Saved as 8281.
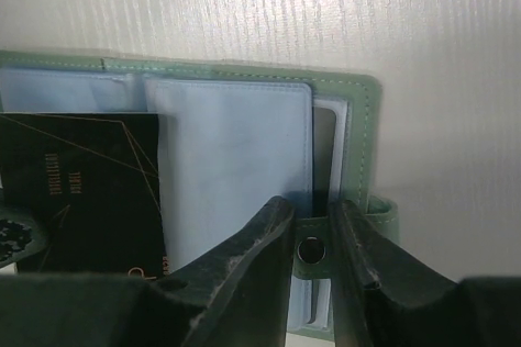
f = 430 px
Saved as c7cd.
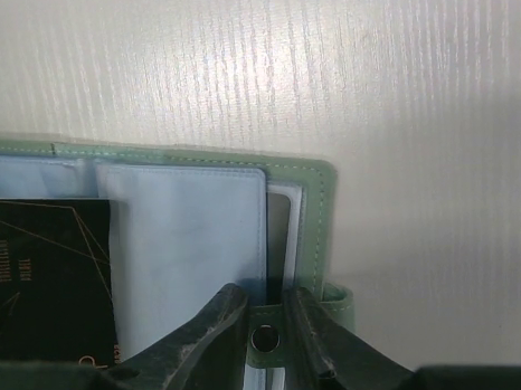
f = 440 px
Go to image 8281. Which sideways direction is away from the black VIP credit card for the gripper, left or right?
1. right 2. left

1

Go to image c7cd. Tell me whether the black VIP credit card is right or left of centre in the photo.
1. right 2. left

2

